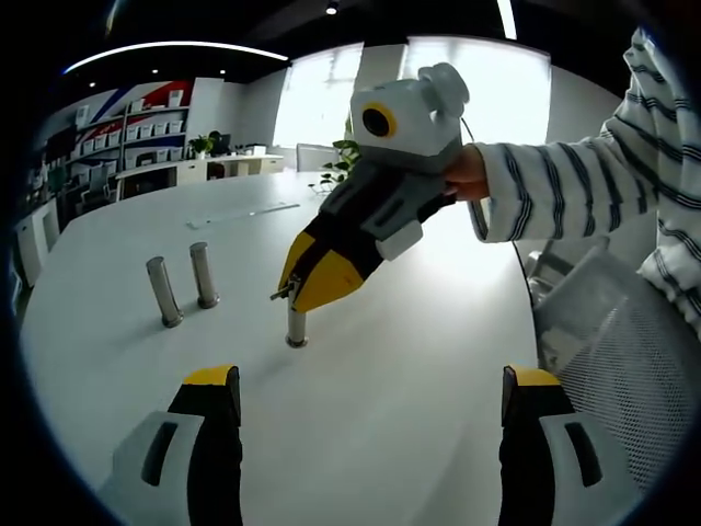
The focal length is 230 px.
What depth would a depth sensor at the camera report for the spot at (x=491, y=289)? ~34.5 centimetres
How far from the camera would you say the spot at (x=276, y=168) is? ~284.5 centimetres
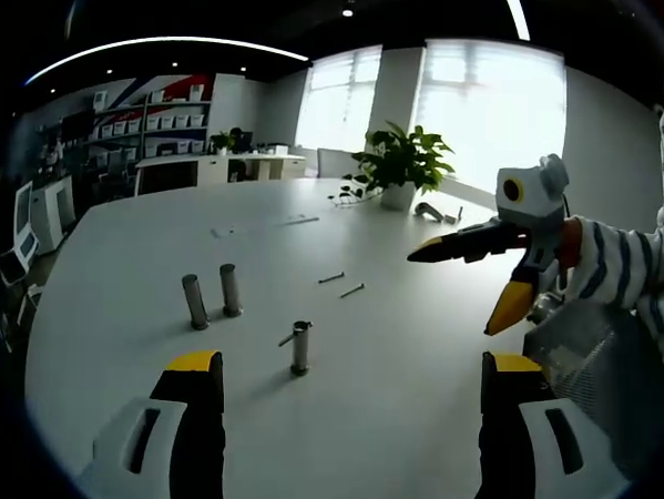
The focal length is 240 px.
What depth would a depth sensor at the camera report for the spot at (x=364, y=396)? ~19.2 centimetres
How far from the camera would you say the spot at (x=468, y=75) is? ~173.9 centimetres
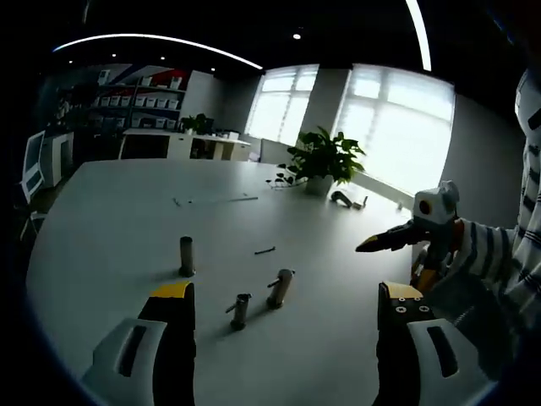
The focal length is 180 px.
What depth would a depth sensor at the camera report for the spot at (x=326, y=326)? ~22.3 centimetres
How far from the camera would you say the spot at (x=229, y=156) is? ~308.8 centimetres
